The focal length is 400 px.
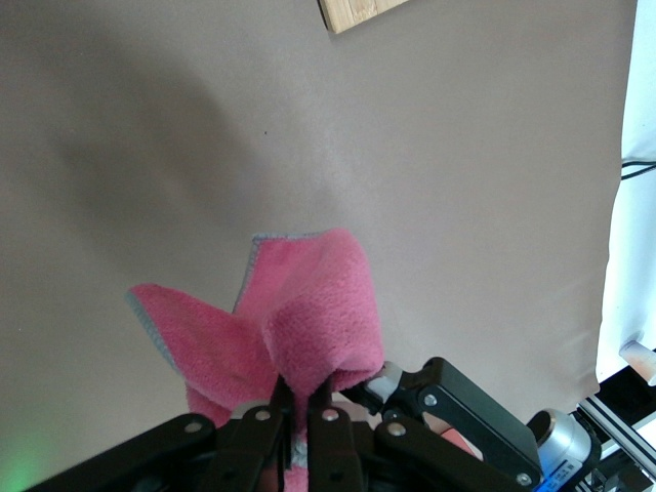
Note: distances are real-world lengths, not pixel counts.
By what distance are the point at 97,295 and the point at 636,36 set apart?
0.67 m

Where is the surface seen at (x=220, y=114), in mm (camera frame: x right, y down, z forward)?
(-97, -119, 346)

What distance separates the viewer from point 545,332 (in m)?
0.76

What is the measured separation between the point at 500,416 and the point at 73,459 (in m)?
0.51

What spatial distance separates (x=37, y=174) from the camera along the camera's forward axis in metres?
0.32

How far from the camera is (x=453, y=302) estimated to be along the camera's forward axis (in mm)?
605

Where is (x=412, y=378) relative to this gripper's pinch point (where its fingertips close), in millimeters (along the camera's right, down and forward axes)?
(71, 33, 129)

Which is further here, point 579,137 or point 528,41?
point 579,137

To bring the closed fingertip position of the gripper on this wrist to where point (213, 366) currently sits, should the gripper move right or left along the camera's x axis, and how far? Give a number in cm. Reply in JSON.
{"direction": "left", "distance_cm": 4.0}

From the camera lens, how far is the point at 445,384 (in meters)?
0.27

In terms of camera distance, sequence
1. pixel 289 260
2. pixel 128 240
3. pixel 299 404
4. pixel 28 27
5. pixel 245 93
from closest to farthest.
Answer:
pixel 299 404
pixel 289 260
pixel 28 27
pixel 245 93
pixel 128 240

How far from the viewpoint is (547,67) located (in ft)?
1.45

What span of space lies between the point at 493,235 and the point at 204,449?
0.53 m

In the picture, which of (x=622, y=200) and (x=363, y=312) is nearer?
(x=363, y=312)

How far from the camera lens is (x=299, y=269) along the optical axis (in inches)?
7.07

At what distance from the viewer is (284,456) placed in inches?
5.01

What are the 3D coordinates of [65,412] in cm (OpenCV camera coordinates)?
(-30.3, 18.5, 44.8)

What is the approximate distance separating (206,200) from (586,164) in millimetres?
513

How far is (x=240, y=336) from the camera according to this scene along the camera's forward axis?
0.606 ft

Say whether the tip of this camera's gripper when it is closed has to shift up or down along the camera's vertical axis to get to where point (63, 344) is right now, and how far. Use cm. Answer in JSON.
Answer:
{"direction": "down", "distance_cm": 3.5}

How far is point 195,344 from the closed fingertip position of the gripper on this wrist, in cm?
5.5

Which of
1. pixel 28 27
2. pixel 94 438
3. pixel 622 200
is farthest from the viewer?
pixel 622 200

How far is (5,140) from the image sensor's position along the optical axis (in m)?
0.30

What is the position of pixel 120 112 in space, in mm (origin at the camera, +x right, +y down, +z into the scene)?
(-170, -112, 318)

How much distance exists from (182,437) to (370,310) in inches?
2.98

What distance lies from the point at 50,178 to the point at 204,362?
258mm

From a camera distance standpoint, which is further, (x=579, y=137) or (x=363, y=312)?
(x=579, y=137)
